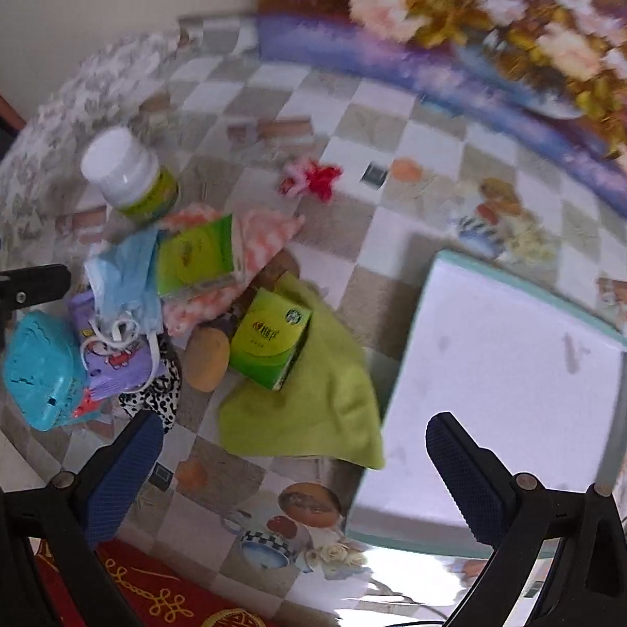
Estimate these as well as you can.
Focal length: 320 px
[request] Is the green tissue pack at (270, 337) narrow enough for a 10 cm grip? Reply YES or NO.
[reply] YES.
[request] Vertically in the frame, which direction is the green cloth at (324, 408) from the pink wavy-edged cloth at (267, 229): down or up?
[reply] Down.
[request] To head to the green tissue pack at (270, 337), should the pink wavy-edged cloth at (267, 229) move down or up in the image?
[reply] Down.
